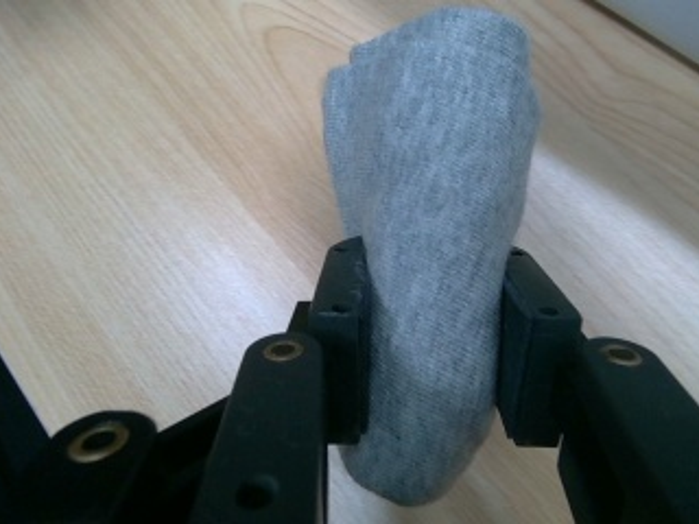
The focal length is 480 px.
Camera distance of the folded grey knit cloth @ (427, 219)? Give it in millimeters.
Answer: It's 79 mm away.
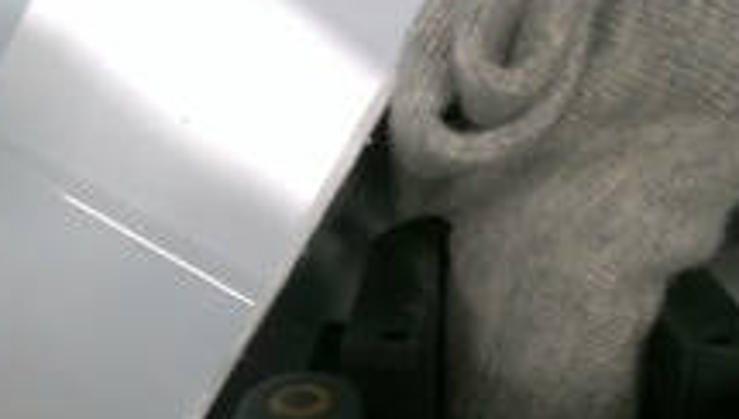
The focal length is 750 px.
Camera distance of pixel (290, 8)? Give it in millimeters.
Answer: It's 130 mm away.
